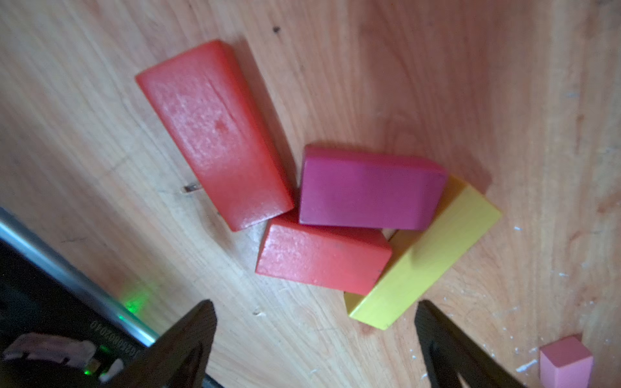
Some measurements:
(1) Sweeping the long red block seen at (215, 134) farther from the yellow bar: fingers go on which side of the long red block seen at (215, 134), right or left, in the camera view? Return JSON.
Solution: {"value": "right"}
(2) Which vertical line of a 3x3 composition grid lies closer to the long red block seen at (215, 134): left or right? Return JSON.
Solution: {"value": "left"}
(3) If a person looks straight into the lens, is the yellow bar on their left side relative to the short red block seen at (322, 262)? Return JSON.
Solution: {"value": "yes"}
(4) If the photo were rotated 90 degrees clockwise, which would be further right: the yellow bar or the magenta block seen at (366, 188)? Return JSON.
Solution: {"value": "the magenta block"}
